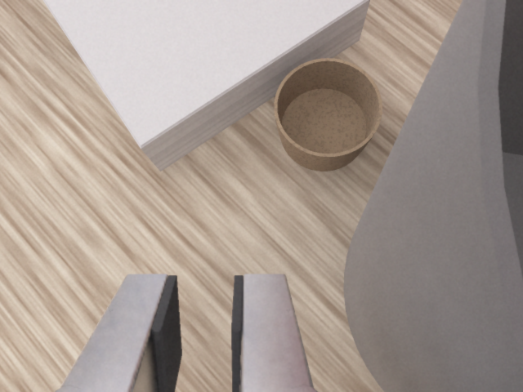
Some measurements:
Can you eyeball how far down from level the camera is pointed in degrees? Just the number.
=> 75
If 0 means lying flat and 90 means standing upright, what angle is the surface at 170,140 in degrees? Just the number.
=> 90
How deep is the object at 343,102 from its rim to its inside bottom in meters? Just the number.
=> 0.020
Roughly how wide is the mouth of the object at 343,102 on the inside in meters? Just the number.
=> 0.039
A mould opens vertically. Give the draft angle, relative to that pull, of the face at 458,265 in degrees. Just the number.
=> 2
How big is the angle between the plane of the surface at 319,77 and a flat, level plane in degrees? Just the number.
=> 85
